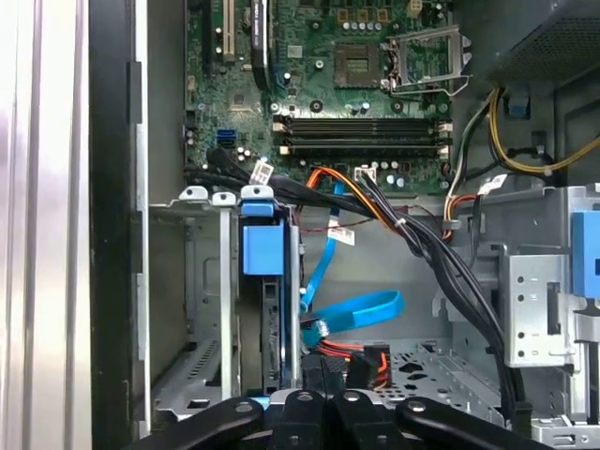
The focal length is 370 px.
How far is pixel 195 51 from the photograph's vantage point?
339mm

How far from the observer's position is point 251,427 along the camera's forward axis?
10.1cm

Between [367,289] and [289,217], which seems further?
[367,289]

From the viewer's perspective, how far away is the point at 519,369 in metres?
0.219

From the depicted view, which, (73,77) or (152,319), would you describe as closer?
(152,319)

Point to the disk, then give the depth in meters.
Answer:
(261, 246), 0.201 meters

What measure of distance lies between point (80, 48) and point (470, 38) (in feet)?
1.192

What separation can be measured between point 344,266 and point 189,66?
0.236m

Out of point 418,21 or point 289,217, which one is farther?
point 418,21

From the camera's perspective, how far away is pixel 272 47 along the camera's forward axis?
28.5 centimetres

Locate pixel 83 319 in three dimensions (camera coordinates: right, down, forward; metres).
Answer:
(-0.206, 0.087, 0.356)

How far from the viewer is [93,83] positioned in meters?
0.182

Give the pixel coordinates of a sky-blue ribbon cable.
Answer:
[352, 306]

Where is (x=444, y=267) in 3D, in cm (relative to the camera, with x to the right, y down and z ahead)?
(10.0, 2.6, 25.3)

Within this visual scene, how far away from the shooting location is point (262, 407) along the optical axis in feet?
0.350

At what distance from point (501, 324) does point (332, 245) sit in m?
0.126

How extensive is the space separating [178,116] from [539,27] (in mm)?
270

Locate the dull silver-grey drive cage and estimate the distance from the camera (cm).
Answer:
(191, 309), 35.2 cm

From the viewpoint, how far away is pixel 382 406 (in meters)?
0.109

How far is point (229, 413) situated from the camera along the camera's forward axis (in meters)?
0.104
